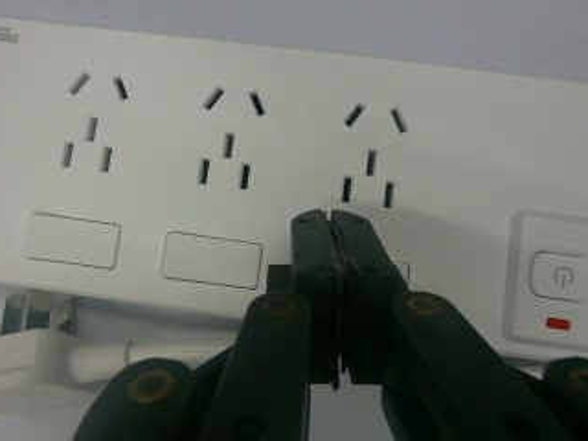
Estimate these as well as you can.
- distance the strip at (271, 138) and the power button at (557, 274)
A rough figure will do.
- It's about 93 mm.
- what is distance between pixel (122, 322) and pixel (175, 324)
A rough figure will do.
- roughly 20 mm
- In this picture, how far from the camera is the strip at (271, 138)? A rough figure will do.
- About 123 mm.
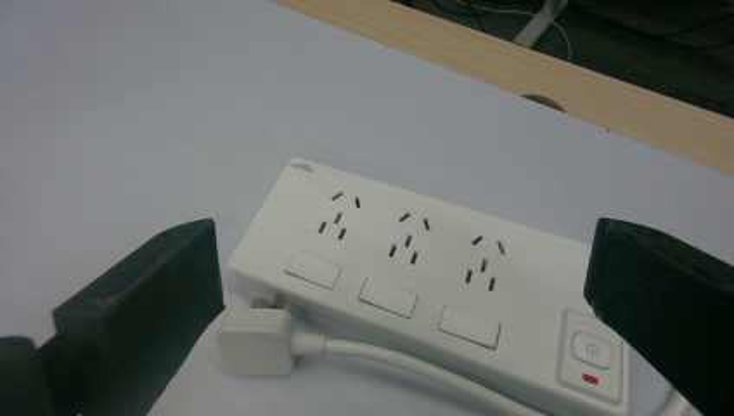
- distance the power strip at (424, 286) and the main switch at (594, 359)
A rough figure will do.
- It's about 87 mm.
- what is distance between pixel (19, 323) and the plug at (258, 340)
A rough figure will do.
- roughly 159 mm
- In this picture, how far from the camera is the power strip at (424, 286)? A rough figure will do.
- About 203 mm.
